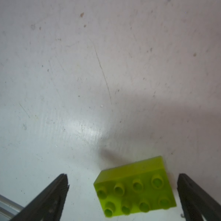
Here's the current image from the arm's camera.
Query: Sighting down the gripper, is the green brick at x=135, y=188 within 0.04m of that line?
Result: yep
